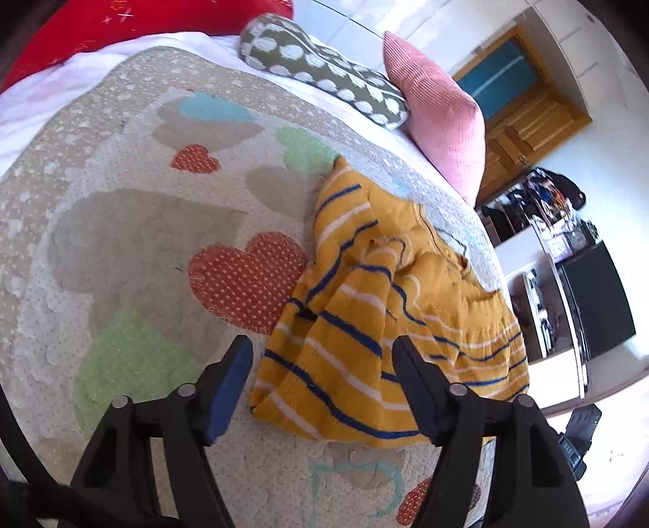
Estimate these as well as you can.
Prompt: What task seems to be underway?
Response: The gripper seems to be handling or folding a striped garment on a bed.

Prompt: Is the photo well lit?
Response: Yes, the room is bright and most things are clearly visible.

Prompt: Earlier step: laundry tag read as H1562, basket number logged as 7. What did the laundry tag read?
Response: H1562

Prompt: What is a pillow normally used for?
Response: Resting the head on

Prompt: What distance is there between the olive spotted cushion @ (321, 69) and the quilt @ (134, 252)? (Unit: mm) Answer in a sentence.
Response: The distance is about 451 mm.

